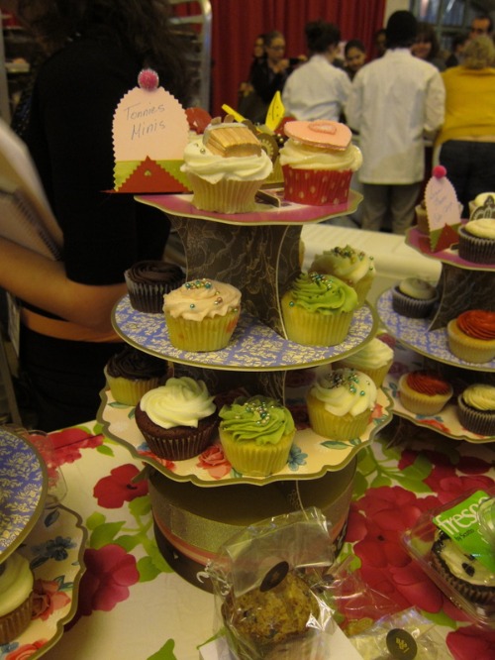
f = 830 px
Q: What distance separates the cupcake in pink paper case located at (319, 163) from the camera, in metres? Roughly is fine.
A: 0.71 metres.
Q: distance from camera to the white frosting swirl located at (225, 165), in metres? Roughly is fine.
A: 0.66 metres.
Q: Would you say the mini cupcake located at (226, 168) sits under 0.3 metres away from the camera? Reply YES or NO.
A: NO.
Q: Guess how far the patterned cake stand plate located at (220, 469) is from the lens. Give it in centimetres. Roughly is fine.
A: 73 centimetres.
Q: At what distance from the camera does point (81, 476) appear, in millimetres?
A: 878 millimetres.
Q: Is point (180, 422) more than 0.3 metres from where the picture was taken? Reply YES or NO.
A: YES.
